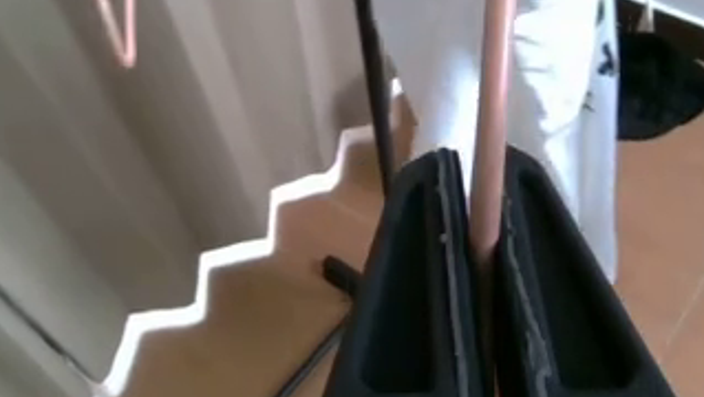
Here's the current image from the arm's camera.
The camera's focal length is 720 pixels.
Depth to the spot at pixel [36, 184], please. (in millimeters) I'd say 1043 mm.
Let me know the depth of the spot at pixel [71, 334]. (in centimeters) The spot at pixel [71, 334] sits about 117.1 cm away.
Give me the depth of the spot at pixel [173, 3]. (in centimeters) Looks like 103.5 cm.
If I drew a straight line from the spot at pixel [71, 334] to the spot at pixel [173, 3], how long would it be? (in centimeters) About 54.2 cm.
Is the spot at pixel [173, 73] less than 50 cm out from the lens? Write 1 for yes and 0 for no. 0
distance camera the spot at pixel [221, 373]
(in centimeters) About 131.0 cm from the camera.
